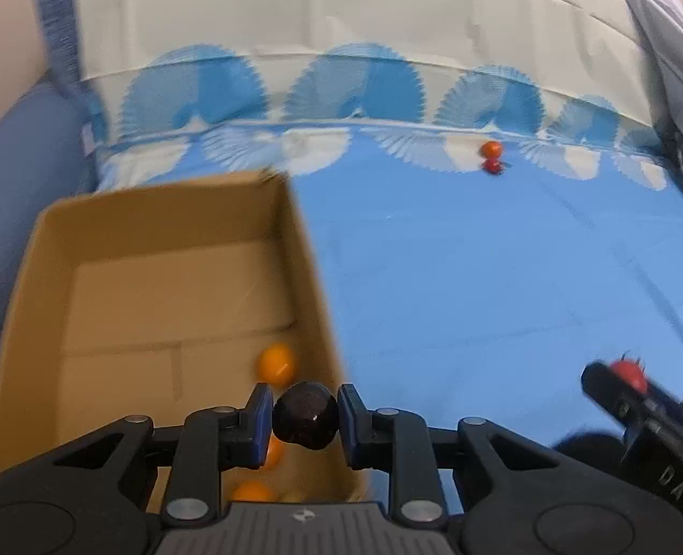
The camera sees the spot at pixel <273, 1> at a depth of 54 cm.
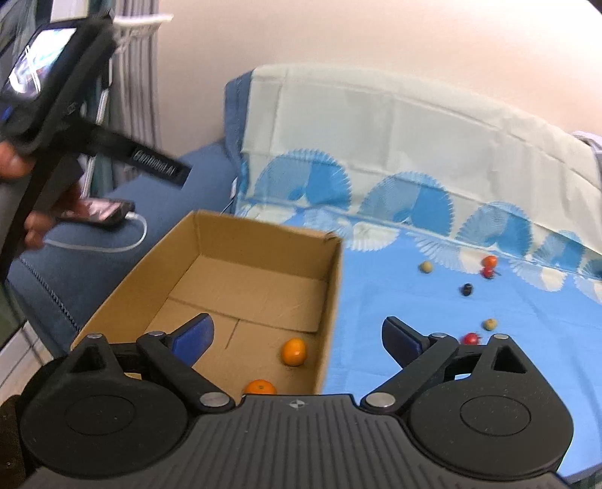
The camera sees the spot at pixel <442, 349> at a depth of 8 cm.
